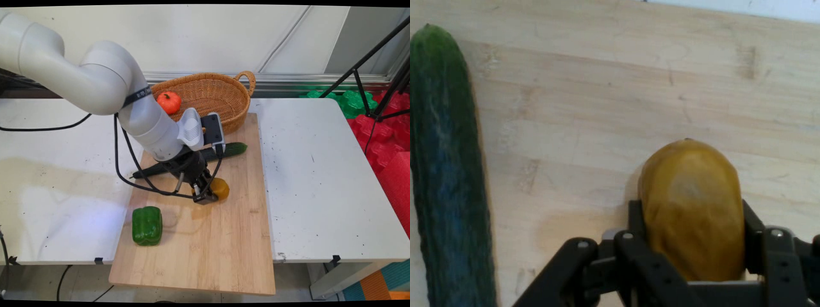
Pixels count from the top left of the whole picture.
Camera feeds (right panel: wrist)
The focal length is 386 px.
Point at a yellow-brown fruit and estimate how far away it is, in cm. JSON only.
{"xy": [692, 208], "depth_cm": 14.9}
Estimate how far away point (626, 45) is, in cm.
25.9
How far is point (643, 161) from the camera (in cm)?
24.2
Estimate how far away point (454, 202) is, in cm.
21.6
